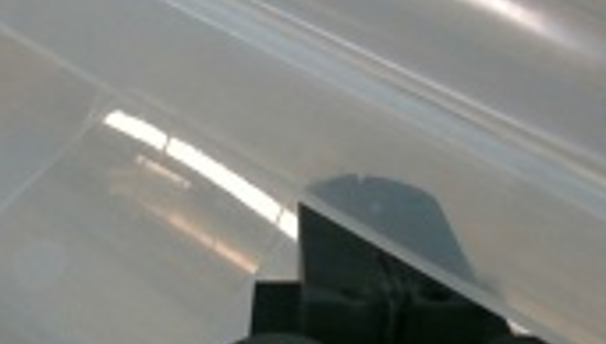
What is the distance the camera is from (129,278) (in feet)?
1.047

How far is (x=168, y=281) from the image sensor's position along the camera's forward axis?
31.8 cm

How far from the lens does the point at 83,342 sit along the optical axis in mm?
306

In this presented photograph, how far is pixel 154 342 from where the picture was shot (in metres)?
0.305

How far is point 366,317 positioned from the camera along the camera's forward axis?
0.085 metres

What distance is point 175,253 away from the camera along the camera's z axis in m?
0.325

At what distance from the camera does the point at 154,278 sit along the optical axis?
319mm

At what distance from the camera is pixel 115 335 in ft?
1.006

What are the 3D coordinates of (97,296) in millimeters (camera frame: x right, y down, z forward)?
(-85, 51, 316)

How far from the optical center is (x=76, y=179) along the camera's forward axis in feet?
1.131
